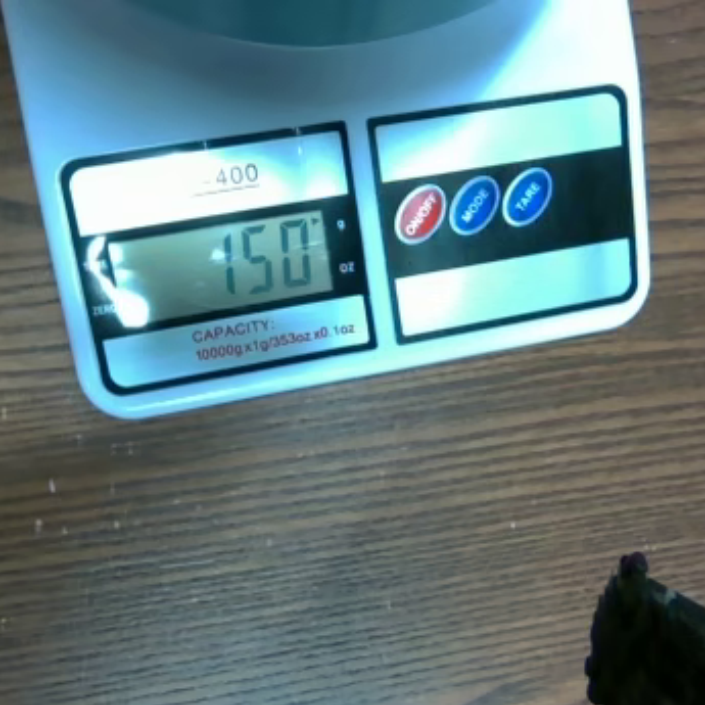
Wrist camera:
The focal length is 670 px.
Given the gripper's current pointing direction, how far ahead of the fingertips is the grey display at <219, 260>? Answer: 85 mm
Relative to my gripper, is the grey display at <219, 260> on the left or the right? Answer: left
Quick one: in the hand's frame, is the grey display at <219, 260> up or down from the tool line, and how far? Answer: up 25 mm
